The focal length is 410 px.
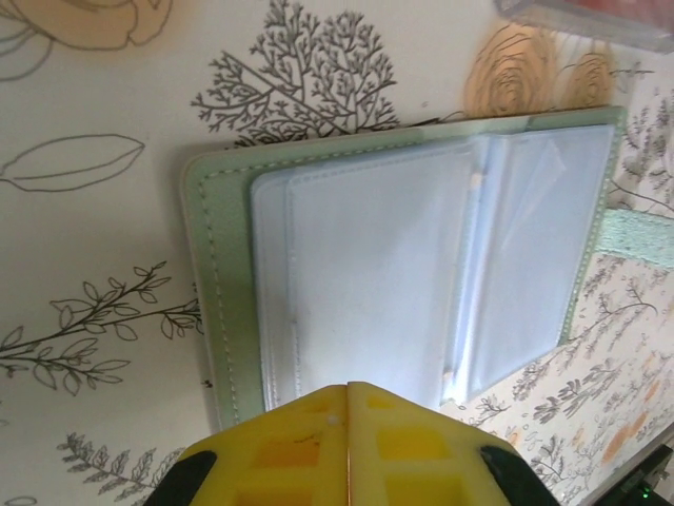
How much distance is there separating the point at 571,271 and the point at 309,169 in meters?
0.132

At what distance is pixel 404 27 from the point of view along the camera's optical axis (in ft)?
0.301

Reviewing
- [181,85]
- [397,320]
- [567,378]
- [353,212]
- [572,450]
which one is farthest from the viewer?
[572,450]

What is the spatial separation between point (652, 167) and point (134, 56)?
0.714 feet

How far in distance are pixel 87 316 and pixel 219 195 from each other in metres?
0.034

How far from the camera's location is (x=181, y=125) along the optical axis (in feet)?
0.242

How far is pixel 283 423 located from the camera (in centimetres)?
7.3

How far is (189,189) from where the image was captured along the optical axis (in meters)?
0.077

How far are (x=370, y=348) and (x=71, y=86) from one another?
0.292 feet

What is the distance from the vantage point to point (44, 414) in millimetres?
79

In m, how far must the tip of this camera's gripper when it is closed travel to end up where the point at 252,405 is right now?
0.027

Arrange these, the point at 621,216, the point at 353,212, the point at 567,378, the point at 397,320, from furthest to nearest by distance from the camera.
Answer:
the point at 567,378 > the point at 621,216 > the point at 397,320 > the point at 353,212

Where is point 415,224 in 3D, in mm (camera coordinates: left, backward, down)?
(-20, -107, -8)

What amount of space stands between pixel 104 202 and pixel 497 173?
99mm

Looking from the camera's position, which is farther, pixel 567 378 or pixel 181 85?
pixel 567 378

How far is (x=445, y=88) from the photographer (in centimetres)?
10.5

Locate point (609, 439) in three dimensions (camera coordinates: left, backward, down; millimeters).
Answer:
(-219, -331, 151)

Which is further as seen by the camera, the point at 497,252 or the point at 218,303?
the point at 497,252

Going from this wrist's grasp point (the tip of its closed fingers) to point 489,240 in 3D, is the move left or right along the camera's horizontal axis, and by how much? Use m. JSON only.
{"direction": "right", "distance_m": 0.044}

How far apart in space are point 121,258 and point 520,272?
125 millimetres

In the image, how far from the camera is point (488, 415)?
7.39 inches

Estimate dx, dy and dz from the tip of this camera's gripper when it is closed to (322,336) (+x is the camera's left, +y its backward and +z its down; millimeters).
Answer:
(6, -10, -13)

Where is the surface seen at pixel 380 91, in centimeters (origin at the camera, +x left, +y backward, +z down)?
(-0.9, -9.4, -3.7)

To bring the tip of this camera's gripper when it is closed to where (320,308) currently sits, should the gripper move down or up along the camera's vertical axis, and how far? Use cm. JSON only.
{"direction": "up", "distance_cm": 2.1}

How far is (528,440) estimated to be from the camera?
230 mm

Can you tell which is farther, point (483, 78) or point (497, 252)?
point (497, 252)

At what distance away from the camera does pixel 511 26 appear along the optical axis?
0.109 meters
